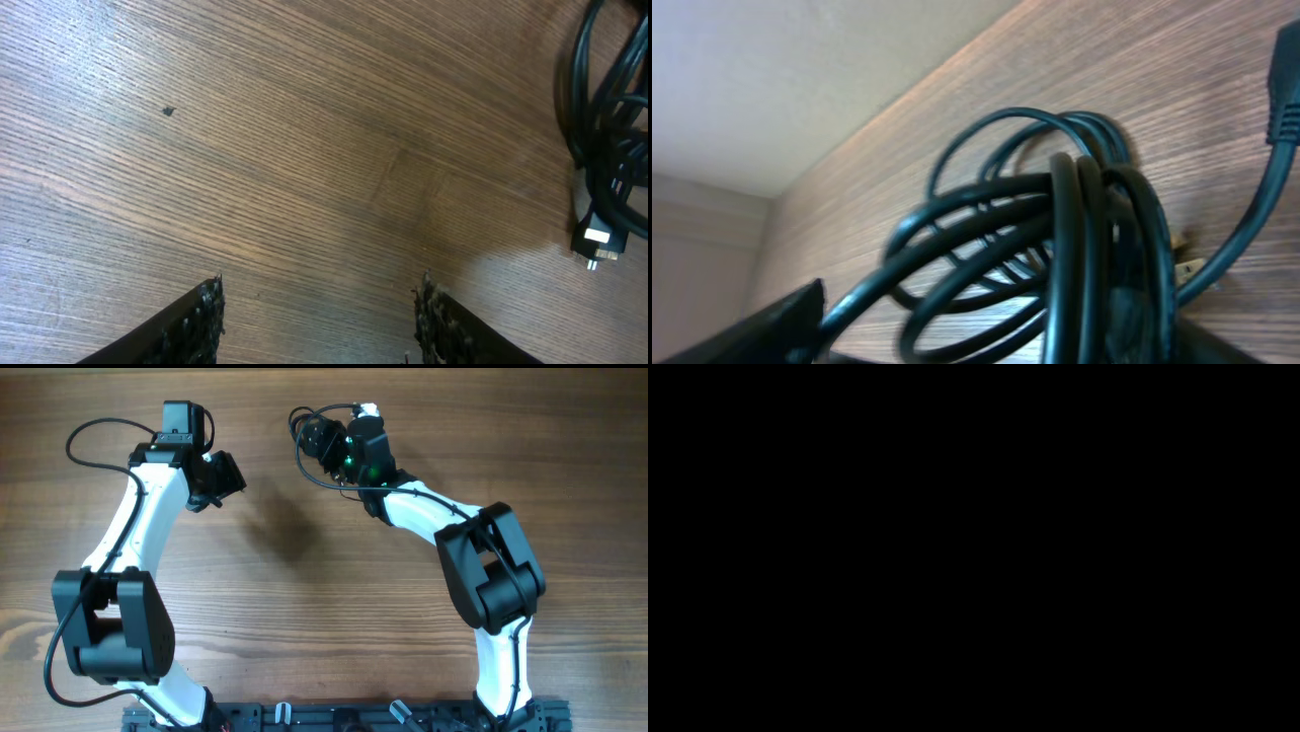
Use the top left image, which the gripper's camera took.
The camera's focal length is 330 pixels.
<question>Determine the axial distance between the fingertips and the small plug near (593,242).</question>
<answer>12.7 cm.</answer>
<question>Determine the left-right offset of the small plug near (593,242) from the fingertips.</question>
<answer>Right: 20.0 cm.</answer>
